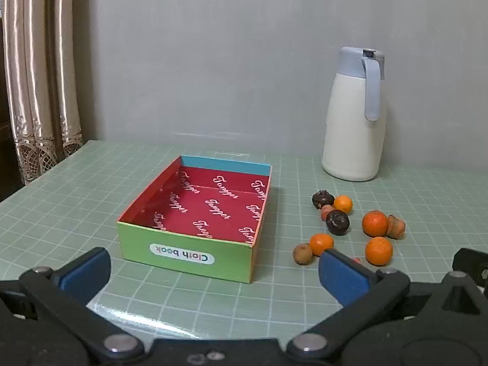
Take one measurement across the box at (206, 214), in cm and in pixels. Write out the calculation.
Physical size ≈ 18.7 cm
Edge pixels: (133, 202), (261, 224)
Apparent size = sqrt((261 - 133)^2 + (224 - 202)^2) = 130 px
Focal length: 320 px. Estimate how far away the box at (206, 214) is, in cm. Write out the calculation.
Depth = focal length * physical size / apparent size = 320 * 18.7 / 130 = 46.0 cm
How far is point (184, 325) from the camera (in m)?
0.29
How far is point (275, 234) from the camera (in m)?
0.45
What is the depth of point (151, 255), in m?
0.36
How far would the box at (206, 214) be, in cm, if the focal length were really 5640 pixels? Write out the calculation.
Depth = focal length * physical size / apparent size = 5640 * 18.7 / 130 = 811.3 cm
